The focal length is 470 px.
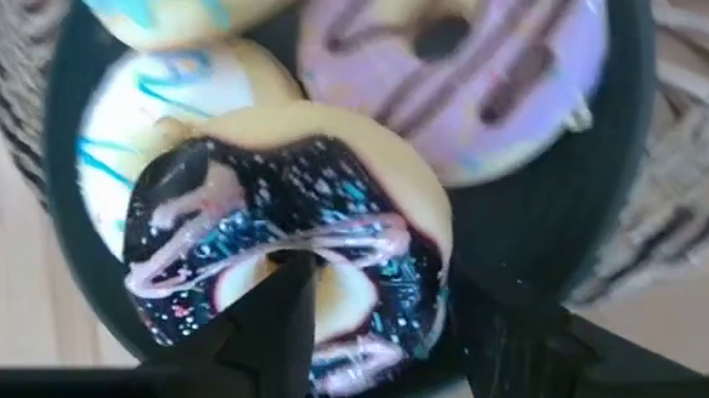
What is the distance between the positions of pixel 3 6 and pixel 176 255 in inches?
8.12

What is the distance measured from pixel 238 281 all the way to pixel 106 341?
0.122 meters

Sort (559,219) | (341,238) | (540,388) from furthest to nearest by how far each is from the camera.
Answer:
(559,219) > (341,238) > (540,388)

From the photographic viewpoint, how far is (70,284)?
20.2 cm

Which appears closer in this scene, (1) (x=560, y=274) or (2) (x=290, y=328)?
(2) (x=290, y=328)

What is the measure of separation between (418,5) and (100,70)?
0.411ft

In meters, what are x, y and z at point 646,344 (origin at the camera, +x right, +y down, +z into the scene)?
(0.084, 0.042, 0.134)

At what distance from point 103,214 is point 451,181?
0.111 m

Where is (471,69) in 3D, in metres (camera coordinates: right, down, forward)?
(0.030, -0.033, 0.119)

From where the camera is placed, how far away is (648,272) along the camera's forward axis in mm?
134

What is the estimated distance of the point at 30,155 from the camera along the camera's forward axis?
0.684ft

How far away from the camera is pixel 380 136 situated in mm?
104

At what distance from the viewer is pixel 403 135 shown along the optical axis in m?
0.122

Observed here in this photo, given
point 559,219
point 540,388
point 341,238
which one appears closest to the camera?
point 540,388

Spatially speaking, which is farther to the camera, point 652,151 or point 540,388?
point 652,151

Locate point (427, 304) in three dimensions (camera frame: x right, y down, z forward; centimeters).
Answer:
(1.6, 2.3, 10.4)

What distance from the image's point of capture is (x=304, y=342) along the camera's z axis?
0.290 ft

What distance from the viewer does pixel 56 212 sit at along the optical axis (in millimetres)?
164

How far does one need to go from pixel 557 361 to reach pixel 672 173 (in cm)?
9.8

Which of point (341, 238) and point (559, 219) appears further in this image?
point (559, 219)

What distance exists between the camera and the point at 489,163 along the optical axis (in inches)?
4.67

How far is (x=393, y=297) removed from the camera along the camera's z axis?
4.06 inches
